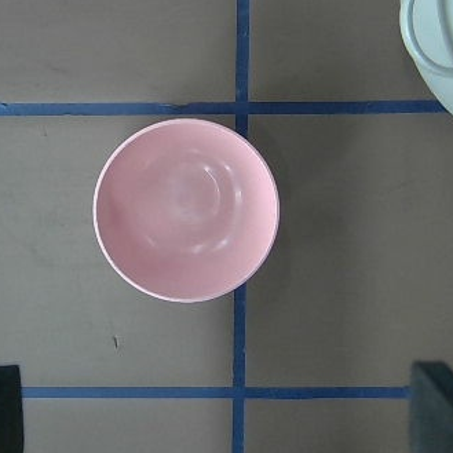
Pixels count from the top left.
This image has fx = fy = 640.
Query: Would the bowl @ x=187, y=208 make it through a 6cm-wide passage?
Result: no
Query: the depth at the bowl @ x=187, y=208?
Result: Its depth is about 50.7cm.
